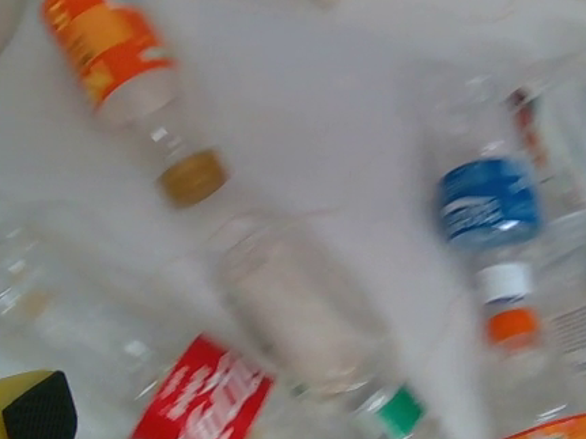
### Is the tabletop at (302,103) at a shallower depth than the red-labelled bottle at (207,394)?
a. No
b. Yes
a. No

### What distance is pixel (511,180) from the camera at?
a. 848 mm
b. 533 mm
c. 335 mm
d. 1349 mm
c. 335 mm

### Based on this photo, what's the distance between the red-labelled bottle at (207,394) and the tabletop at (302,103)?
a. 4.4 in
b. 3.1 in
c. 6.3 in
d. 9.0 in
d. 9.0 in

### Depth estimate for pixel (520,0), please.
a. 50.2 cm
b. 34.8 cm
a. 50.2 cm

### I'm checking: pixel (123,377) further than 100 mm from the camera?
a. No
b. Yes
b. Yes

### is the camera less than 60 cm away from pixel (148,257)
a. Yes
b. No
a. Yes

